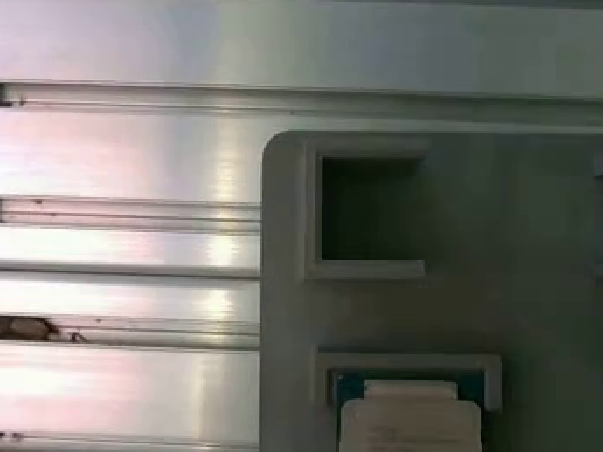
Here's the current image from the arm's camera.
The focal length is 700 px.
Question: How far from the camera would you say the slatted aluminium table seen at (357, 41) is, in cm?
Answer: 23.5 cm.

Question: Need depth of point (292, 4) from the camera. I need it in cm.
Answer: 23.6 cm.

Question: What distance separates the grey holder tray seen at (516, 217) from the camera, in cm?
Answer: 22.4 cm.

Question: what is distance of point (381, 287) to the camera
I need it in cm.
Answer: 22.4 cm.

Question: Tell me the distance from the viewpoint to point (102, 416). I need it in cm.
Answer: 23.1 cm.

Question: Using depth, how far is the grey holder tray seen at (516, 217) from point (102, 416), in cm?
Answer: 15.2 cm.

Question: How far does the camera sit from point (320, 67), in cm?
Answer: 23.5 cm.

Question: How far does the camera sit from point (518, 116), in cm?
Answer: 23.3 cm.

